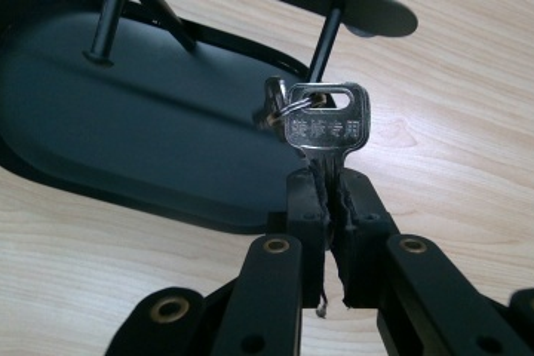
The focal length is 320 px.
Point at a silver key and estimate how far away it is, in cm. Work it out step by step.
Location: (327, 131)
Opposite edges: (287, 138), (367, 138)
Size in pixels = 367 - 287 = 80 px
Actual size ~ 2.6 cm
Depth = focal length * actual size / size in pixels = 320 * 2.6 / 80 = 10.4 cm
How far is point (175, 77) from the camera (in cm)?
27.6
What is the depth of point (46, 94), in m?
0.267
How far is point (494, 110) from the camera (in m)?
0.306
